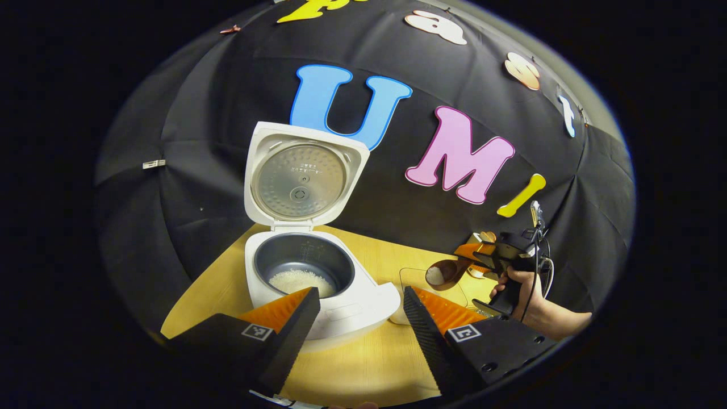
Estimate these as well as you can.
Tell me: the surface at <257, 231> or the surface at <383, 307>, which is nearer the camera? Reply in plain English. Between the surface at <257, 231> and the surface at <383, 307>, the one closer to the camera is the surface at <383, 307>.
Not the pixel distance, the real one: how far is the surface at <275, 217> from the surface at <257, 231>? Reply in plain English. The distance of the surface at <275, 217> from the surface at <257, 231> is about 11.5 in.
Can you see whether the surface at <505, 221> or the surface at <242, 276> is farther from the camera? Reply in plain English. Between the surface at <505, 221> and the surface at <242, 276>, the greater distance from the camera belongs to the surface at <505, 221>.
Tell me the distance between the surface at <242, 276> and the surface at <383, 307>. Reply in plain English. The direct distance between the surface at <242, 276> and the surface at <383, 307> works out to 14.6 in.
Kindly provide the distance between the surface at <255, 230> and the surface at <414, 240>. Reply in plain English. From the surface at <255, 230> to the surface at <414, 240> it is 25.1 in.
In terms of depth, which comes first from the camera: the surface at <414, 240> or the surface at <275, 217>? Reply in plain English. Between the surface at <414, 240> and the surface at <275, 217>, the one closer to the camera is the surface at <275, 217>.
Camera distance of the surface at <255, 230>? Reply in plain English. Looking through the camera, the surface at <255, 230> is about 23.1 in away.
